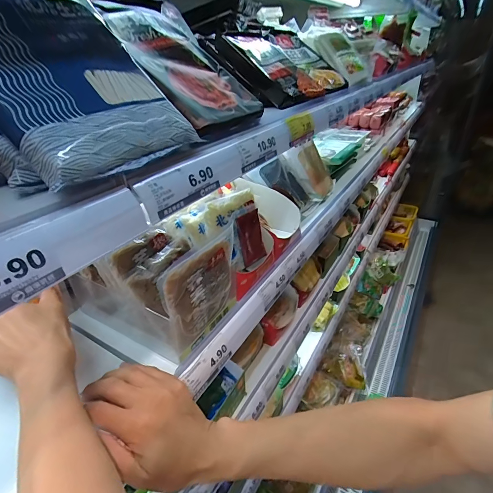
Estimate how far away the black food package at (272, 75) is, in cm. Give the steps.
Edges: (213, 39), (347, 85)
Actual span ≈ 27.5 cm
Apparent span = √((347 - 213)² + (85 - 39)²) = 142 px
Focal length ≈ 320 px
Depth = focal length × actual span / apparent span = 320 × 27.5 / 142 = 62.0 cm
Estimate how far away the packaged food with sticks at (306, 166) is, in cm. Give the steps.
Edges: (294, 147), (322, 200)
Actual span ≈ 15.2 cm
Apparent span = √((322 - 294)² + (200 - 147)²) = 60 px
Depth = focal length × actual span / apparent span = 320 × 15.2 / 60 = 81.1 cm
